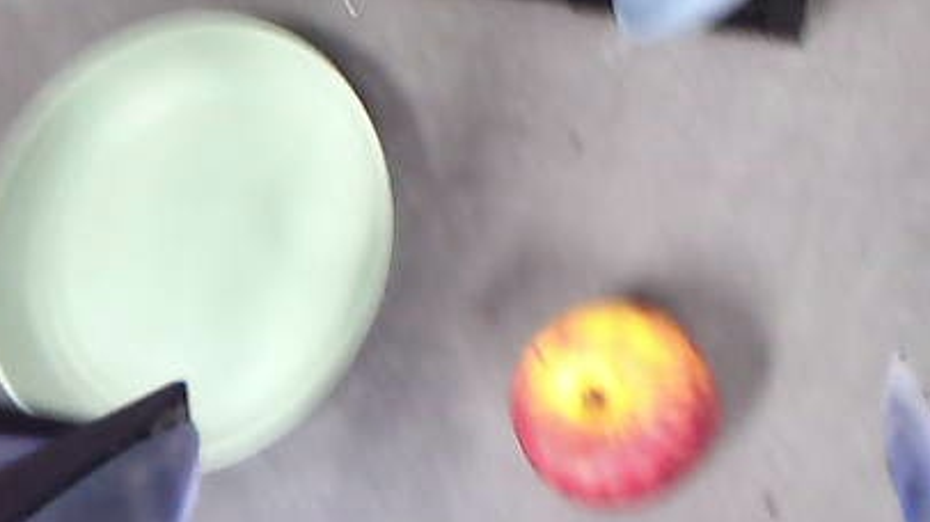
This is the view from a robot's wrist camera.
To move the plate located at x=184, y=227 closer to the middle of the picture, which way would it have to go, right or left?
Right.
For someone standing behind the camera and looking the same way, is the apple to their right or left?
Right.
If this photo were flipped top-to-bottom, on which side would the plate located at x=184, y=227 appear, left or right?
Left.
